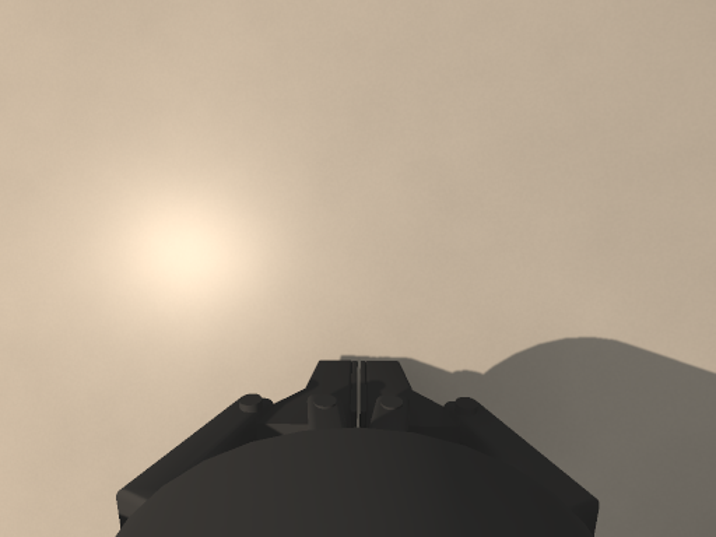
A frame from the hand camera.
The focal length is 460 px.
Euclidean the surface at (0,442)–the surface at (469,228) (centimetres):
15.2
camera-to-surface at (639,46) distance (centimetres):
11.2
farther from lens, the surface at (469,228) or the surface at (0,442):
surface at (0,442)
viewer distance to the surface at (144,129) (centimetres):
13.0
